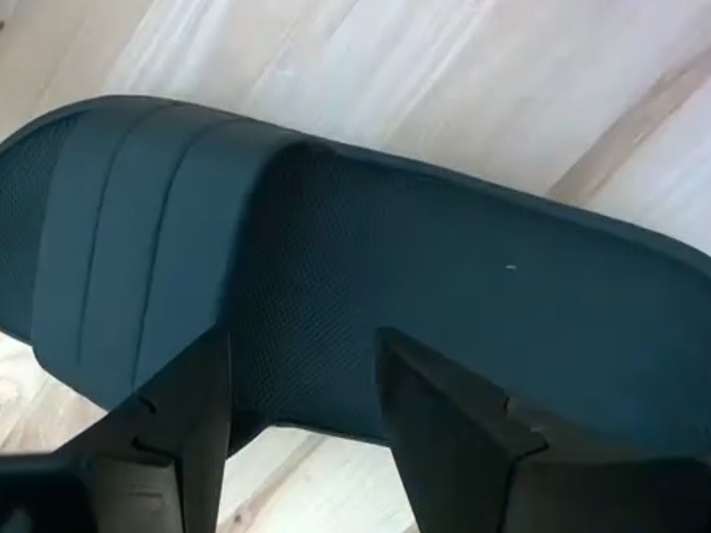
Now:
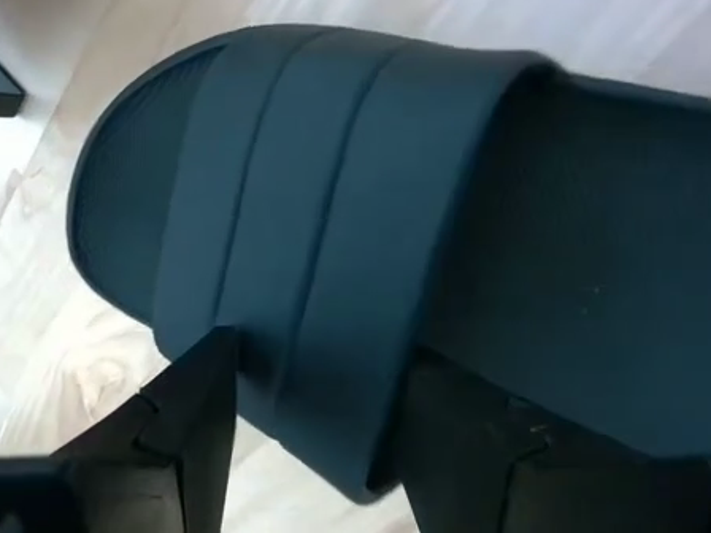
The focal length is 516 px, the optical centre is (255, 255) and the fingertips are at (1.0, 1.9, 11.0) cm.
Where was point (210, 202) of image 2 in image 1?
[70, 241]
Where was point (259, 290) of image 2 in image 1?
[110, 308]
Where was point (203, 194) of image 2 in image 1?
[65, 235]
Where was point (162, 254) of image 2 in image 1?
[35, 284]
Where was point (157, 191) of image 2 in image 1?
[34, 229]
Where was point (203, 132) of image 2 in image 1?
[63, 186]
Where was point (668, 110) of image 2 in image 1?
[394, 170]
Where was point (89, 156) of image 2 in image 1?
out of view
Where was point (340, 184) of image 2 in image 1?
[162, 233]
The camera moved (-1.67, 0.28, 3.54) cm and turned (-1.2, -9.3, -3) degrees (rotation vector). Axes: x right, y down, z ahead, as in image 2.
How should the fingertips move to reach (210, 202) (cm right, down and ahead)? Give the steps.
Same point in image 1: (70, 241)
Lens distortion: small
Without the rotation = (70, 241) rotated by (1.2, 9.3, 3) degrees = (161, 224)
Disparity in x = 161 − 210 = -49 px
Pixels from centre = 161 − 255 = -94 px
Depth = (focal length × move right − pixels from centre × move ahead) ÷ disparity = (516 × (-1.67) − (-94) × 3.54) ÷ (-49) = (-861.72 − (-332.76)) ÷ (-49) = -528.96 ÷ (-49) = 10.8 cm
Right of the camera = (x − centre x) × depth ÷ focal length = (210 − 255) × 10.8 ÷ 516 = -0.9 cm
Down from the camera = (y − centre y) × depth ÷ focal length = (202 − 255) × 10.8 ÷ 516 = -1.1 cm
From the fingertips = (right, down, depth) − fingertips = (-0.9, -1.1, 10.8) − (1.0, 1.9, 11.0) = (-1.9, -3.0, -0.2) cm
Between the fingers? no
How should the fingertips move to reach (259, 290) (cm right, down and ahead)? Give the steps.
Same point in image 1: (110, 308)
Lens distortion: small
Without the rotation = (110, 308) rotated by (1.2, 9.3, 3) degrees = (195, 290)
Disparity in x = 195 − 259 = -64 px
Pixels from centre = 195 − 255 = -60 px
Depth = (focal length × move right − pixels from centre × move ahead) ÷ disparity = (516 × (-1.67) − (-60) × 3.54) ÷ (-64) = (-861.72 − (-212.4)) ÷ (-64) = -649.32 ÷ (-64) = 10.1 cm
Right of the camera = (x − centre x) × depth ÷ focal length = (259 − 255) × 10.1 ÷ 516 = 0.1 cm
Down from the camera = (y − centre y) × depth ÷ focal length = (290 − 255) × 10.1 ÷ 516 = 0.7 cm
From the fingertips = (right, down, depth) − fingertips = (0.1, 0.7, 10.1) − (1.0, 1.9, 11.0) = (-0.9, -1.2, -0.9) cm
Between the fingers? maybe
